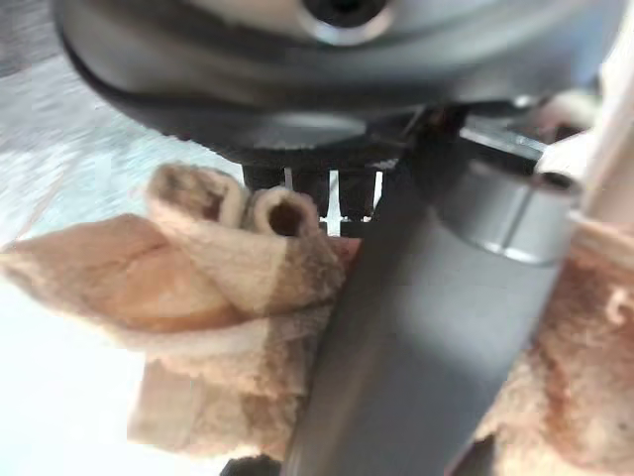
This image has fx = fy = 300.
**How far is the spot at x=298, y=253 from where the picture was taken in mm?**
79

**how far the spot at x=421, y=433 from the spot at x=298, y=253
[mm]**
49

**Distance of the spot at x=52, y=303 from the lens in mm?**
70

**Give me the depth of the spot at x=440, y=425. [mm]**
61

